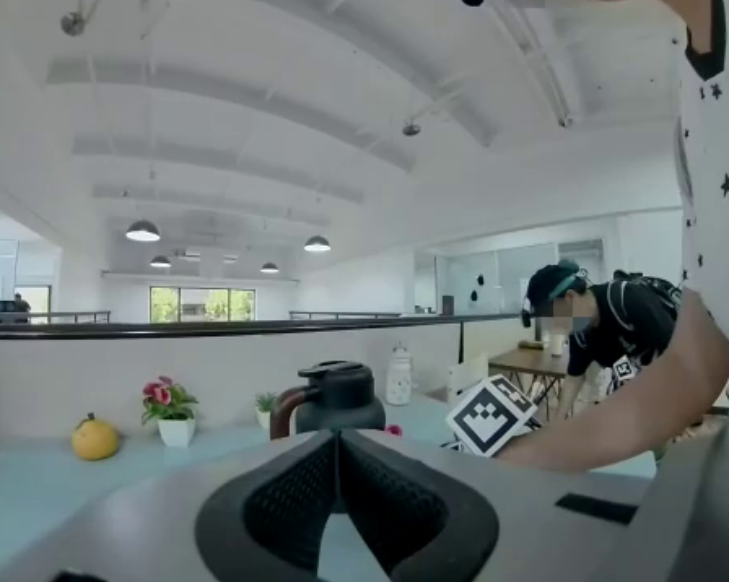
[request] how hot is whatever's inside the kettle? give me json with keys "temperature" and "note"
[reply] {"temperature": null, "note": "can't tell from a photo"}
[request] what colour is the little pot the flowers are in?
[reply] it's white
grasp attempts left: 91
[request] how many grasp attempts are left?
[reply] 91 attempts
[request] quick check: the kettle at 331,397 or pixel 253,265 closer to cam?
[reply] It looks like the kettle at 331,397 is nearer.
[request] What is the depth value of pixel 230,366? [m]
[reply] Looks like 0.54 m.
[request] How far is pixel 516,163 from where the picture was taken? [m]
[reply] It's about 3.24 m away.
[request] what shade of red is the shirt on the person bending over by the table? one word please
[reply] black
[request] Can you tell me whether pixel 422,138 or pixel 467,121 is closer to the camera?
[reply] That would be pixel 467,121.
